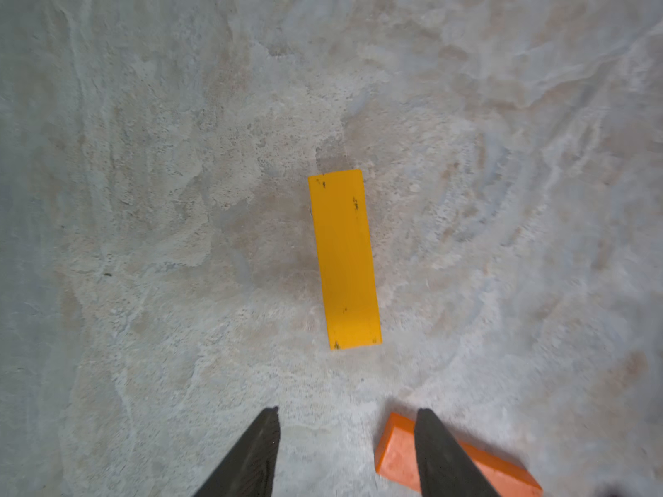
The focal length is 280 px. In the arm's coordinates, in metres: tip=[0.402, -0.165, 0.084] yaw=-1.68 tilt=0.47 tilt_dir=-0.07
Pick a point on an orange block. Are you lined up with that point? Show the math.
Orange block: at (395, 448)
Spot straight below the gripper: (350, 352)
Offset right in the picture ≈ 0.025 m
Offset up in the picture ≈ -0.047 m
Picture right, in the arm's axes = (cos(yaw), sin(yaw)) = (cos(-1.68), sin(-1.68)) = (-0.109, -0.994)
Picture up, in the arm's axes = (-sin(yaw), cos(yaw)) = (0.994, -0.109)
Move = offset right × picture right + offset up × picture up = 0.025 × (-0.109, -0.994) + (-0.047) × (0.994, -0.109) = (-0.049, -0.020) m
New position = tip + move = (0.402, -0.165) + (-0.049, -0.020) = (0.353, -0.185) m
Distance to move = √((-0.049)² + (-0.020)²) = 0.053 m
Lined up (within 0.02 m)? 0.053 ≥ 0.02, so no
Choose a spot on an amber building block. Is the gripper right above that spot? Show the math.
Amber building block: at (344, 258)
Spot straight below the gripper: (350, 352)
Offset right in the picture ≈ -0.003 m
Offset up in the picture ≈ 0.052 m
Picture right, in the arm's axes = (cos(yaw), sin(yaw)) = (cos(-1.68), sin(-1.68)) = (-0.109, -0.994)
Picture up, in the arm's axes = (-sin(yaw), cos(yaw)) = (0.994, -0.109)
Move = offset right × picture right + offset up × picture up = -0.003 × (-0.109, -0.994) + 0.052 × (0.994, -0.109) = (0.052, -0.003) m
New position = tip + move = (0.402, -0.165) + (0.052, -0.003) = (0.454, -0.168) m
Distance to move = √(0.052² + (-0.003)²) = 0.052 m
Lined up (within 0.02 m)? 0.052 ≥ 0.02, so no
